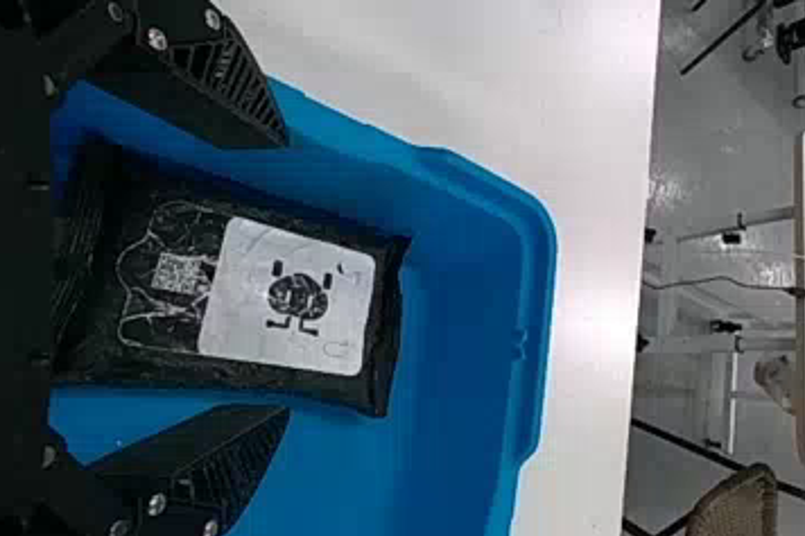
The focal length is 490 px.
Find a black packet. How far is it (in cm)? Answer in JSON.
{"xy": [229, 288], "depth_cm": 19.0}
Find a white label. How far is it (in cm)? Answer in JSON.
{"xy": [288, 304], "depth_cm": 20.2}
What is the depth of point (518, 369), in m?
0.229
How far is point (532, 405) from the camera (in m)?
0.224
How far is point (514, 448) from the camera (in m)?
0.223
